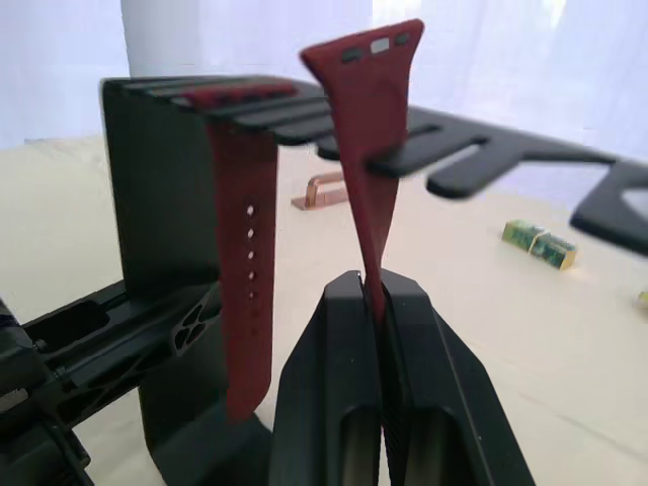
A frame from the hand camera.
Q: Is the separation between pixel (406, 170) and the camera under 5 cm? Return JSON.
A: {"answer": false}
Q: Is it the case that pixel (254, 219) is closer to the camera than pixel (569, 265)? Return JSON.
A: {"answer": true}
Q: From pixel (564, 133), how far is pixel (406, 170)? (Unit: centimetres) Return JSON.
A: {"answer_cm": 71.3}
